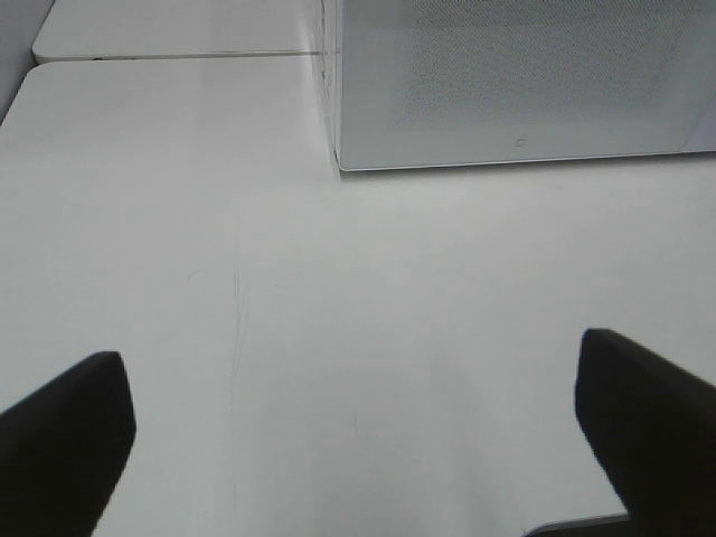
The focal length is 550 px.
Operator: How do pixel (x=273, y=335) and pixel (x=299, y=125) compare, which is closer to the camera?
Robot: pixel (x=273, y=335)
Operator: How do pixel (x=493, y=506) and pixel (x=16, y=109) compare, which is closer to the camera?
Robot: pixel (x=493, y=506)
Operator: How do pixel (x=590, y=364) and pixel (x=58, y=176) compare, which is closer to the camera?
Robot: pixel (x=590, y=364)
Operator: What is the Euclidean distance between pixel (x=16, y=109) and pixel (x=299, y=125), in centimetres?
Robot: about 31.2 cm
